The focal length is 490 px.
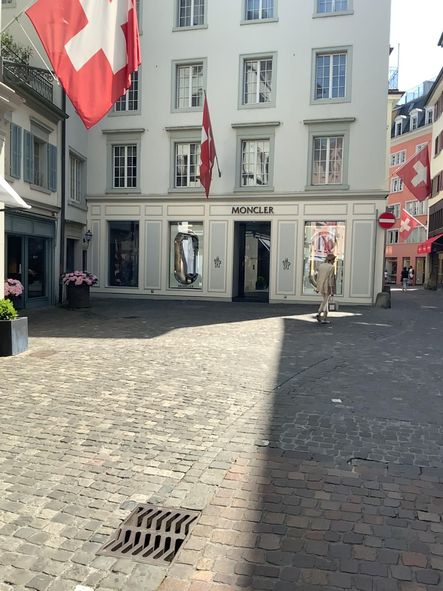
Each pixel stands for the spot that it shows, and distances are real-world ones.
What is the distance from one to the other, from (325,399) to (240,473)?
1912 mm

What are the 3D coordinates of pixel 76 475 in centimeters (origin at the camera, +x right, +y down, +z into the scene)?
(-94, 117, 318)

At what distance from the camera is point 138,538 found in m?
2.56

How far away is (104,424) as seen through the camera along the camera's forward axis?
162 inches

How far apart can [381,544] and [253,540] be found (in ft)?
2.04

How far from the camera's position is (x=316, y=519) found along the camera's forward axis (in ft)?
8.76

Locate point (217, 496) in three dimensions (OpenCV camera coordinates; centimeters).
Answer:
(-3, 121, 296)

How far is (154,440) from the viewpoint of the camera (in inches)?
150

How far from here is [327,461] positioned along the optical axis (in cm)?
345

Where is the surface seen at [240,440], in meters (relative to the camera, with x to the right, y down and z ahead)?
(0.14, 1.15, 3.84)

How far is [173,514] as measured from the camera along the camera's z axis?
2762 mm

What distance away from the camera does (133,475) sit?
3.23m

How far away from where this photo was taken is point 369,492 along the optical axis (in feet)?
9.82

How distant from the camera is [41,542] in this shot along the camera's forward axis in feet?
8.00
